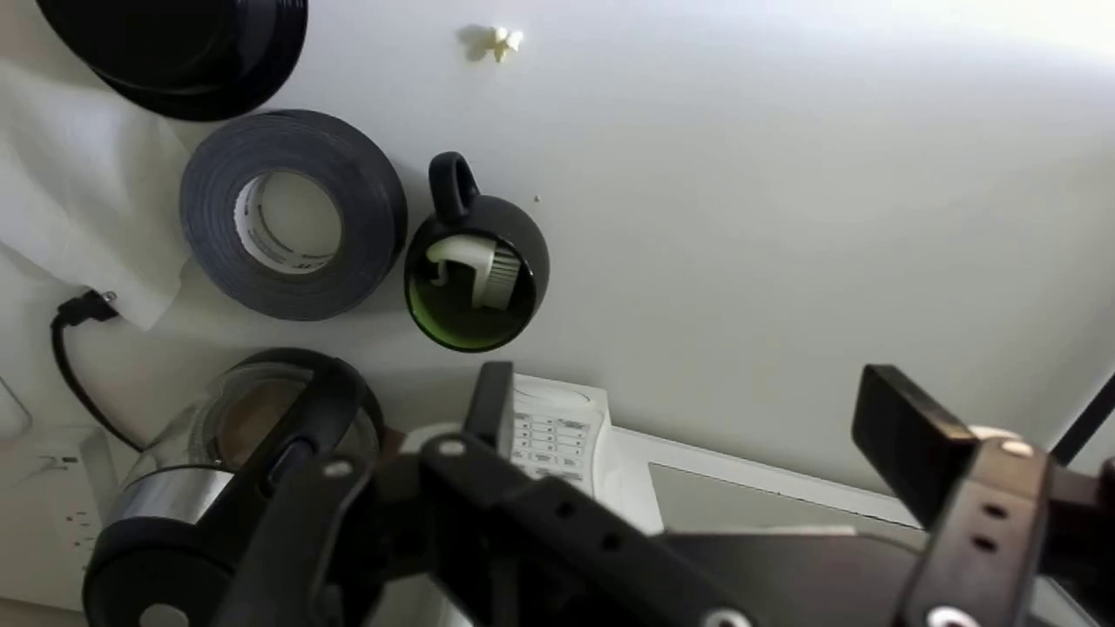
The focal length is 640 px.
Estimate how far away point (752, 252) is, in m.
0.531
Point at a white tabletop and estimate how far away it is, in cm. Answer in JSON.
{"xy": [679, 209], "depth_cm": 51.7}
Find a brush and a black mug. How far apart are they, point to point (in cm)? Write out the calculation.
Brush: pixel (482, 260), depth: about 42.5 cm
Black mug: pixel (523, 228), depth: about 44.0 cm
Gap across the image: about 3.5 cm
Depth gap = 44.0 - 42.5 = 1.5 cm
Total distance = sqrt(gap across the image^2 + depth gap^2) = sqrt(3.5^2 + 1.5^2) = 3.8 cm
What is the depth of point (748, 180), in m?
0.508
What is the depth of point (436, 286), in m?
0.458
